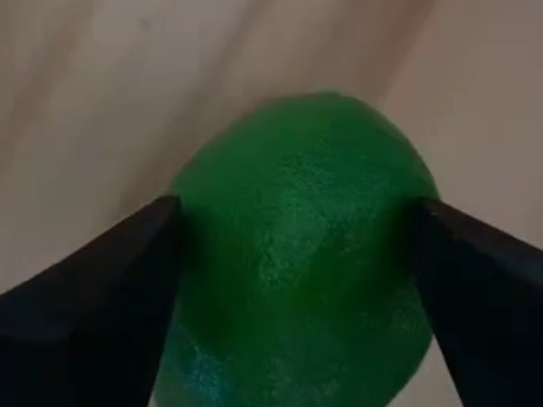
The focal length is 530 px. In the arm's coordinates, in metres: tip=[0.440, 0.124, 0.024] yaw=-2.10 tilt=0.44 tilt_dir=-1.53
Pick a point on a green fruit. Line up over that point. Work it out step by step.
Green fruit: at (301, 337)
Going straight down, the gripper lands at: (303, 227)
Error right in the picture ≈ -0.006 m
Error up in the picture ≈ -0.017 m
Picture right, in the arm's axes = (cos(yaw), sin(yaw)) = (cos(-2.10), sin(-2.10)) = (-0.505, -0.863)
Picture up, in the arm's axes = (-sin(yaw), cos(yaw)) = (0.863, -0.505)
Move = error right × picture right + error up × picture up = -0.006 × (-0.505, -0.863) + (-0.017) × (0.863, -0.505) = (-0.012, 0.014) m
Target = tip + move = (0.440, 0.124) + (-0.012, 0.014) = (0.428, 0.138) m
Distance to move = √((-0.012)² + 0.014²) = 0.018 m
Lined up before moving (within 0.02 m)? 0.018 < 0.02, so yes
